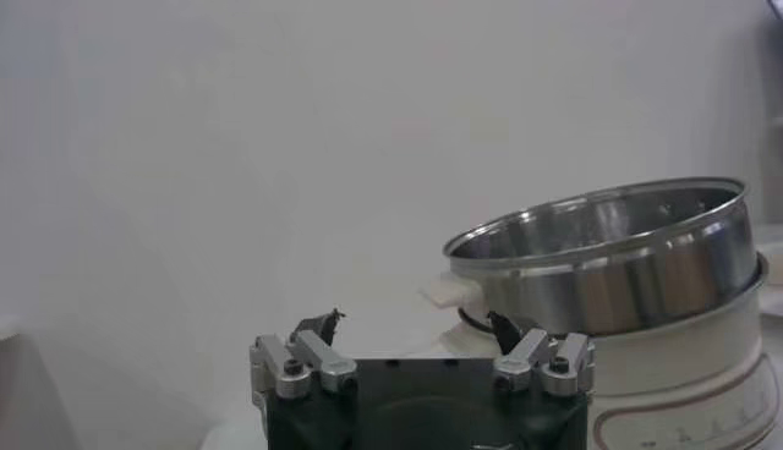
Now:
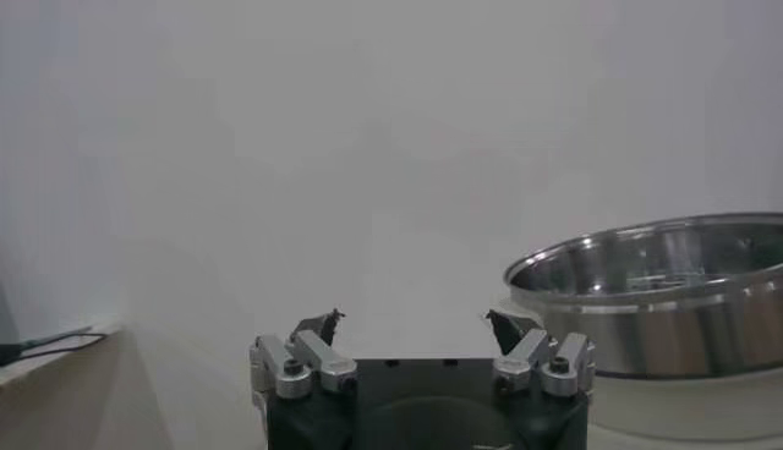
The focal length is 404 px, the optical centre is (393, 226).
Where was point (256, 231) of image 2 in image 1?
[182, 216]
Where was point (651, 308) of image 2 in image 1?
[585, 266]
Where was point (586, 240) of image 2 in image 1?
[524, 214]
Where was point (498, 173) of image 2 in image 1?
[438, 151]
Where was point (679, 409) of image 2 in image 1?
[611, 364]
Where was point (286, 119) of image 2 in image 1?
[212, 93]
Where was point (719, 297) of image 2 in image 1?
[645, 251]
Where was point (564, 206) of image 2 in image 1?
[503, 184]
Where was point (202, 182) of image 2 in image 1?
[117, 163]
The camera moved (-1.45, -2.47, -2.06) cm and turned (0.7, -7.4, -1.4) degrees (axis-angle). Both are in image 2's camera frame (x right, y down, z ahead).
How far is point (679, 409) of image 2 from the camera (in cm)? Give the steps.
In image 1: (611, 364)
Lens distortion: small
Corrected for the turn = (611, 364) rotated by (-0.7, 7.4, 1.4) degrees = (681, 388)
Disparity in y = 388 - 409 = -21 px
Pixels from centre = 388 - 226 = 162 px
Depth = (focal length · move down - pixels from centre · move ahead) / disparity = (404 · (-2.47) - 162 · (-2.06)) / (-21) = (-997.88 - (-333.72)) / (-21) = -664.16 / (-21) = 31.6 cm
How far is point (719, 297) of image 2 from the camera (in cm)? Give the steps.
In image 1: (645, 251)
Lens distortion: small
Corrected for the turn = (645, 251) rotated by (-0.7, 7.4, 1.4) degrees = (724, 266)
Disparity in y = 266 - 297 = -31 px
Pixels from centre = 266 - 226 = 40 px
Depth = (focal length · move down - pixels from centre · move ahead) / disparity = (404 · (-2.47) - 40 · (-2.06)) / (-31) = (-997.88 - (-82.4)) / (-31) = -915.48 / (-31) = 29.5 cm
